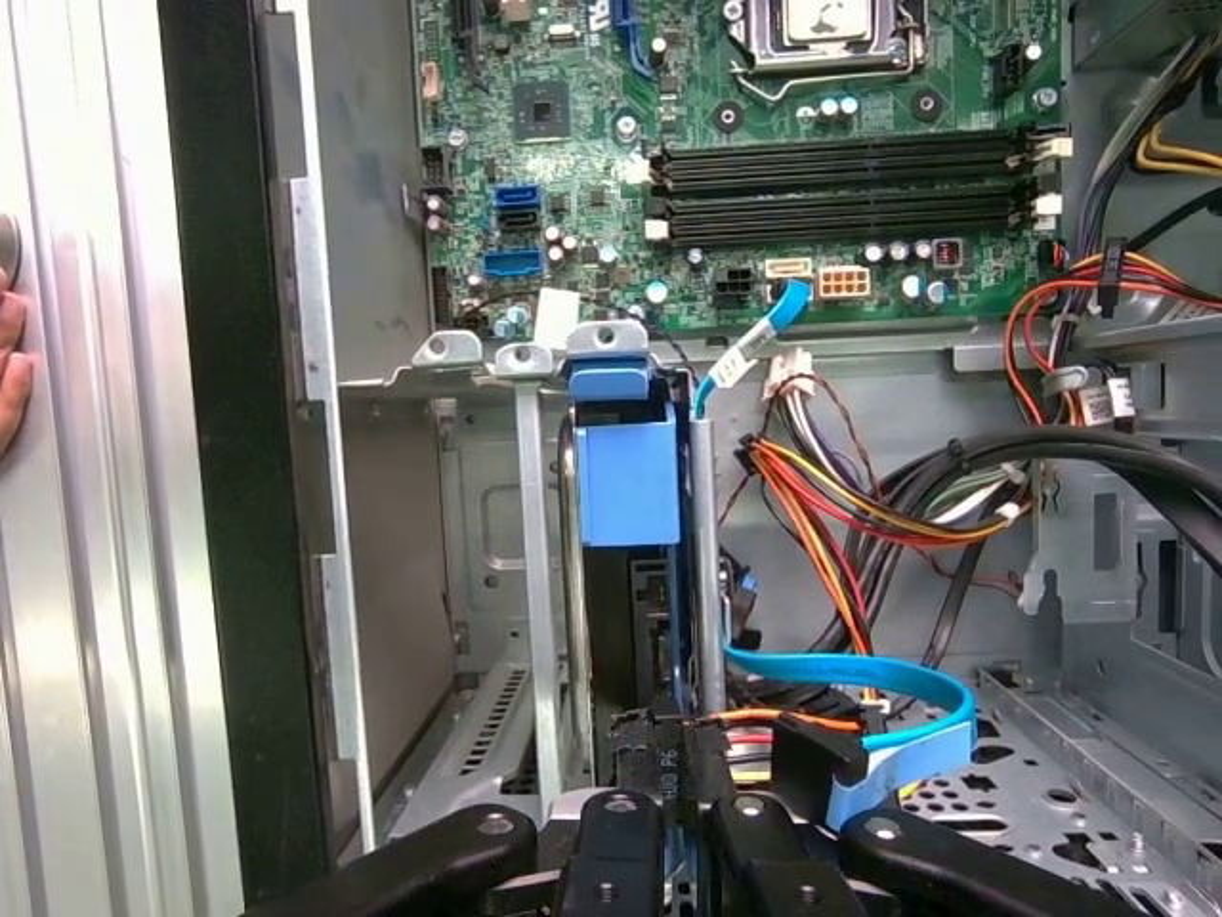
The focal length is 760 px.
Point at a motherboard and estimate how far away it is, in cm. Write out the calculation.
Pixel: (659, 161)
Endpoints: (424, 170), (1058, 170)
Apparent size = 1058 − 424 = 634 px
Actual size ≈ 24.3 cm
Depth = focal length × actual size ÷ apparent size = 760 × 24.3 ÷ 634 = 29.1 cm
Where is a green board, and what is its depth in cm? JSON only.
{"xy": [583, 170], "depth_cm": 29.9}
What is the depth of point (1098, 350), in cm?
26.3
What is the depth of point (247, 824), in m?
0.16
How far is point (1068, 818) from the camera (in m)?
0.21
